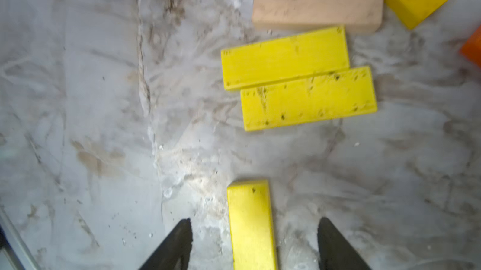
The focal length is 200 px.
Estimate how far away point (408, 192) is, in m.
0.138
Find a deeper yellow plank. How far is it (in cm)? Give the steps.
Position in the image: (336, 95)
Edges: (242, 112), (373, 88)
Size in pixels = sqrt((373 - 242)^2 + (112 - 88)^2) = 133 px
Real size ≈ 8.9 cm
Distance = focal length * real size / size in pixels = 200 * 8.9 / 133 = 13.4 cm
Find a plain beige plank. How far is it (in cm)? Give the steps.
Position in the image: (302, 6)
Edges: (253, 7), (382, 7)
Size in pixels = 382 - 253 = 129 px
Real size ≈ 8.9 cm
Distance = focal length * real size / size in pixels = 200 * 8.9 / 129 = 13.8 cm
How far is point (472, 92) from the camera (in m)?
0.136
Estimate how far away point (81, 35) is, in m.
0.192
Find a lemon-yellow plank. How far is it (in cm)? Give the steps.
Position in the image: (310, 53)
Edges: (223, 70), (346, 46)
Size in pixels = sqrt((346 - 223)^2 + (70 - 46)^2) = 125 px
Real size ≈ 8.9 cm
Distance = focal length * real size / size in pixels = 200 * 8.9 / 125 = 14.2 cm
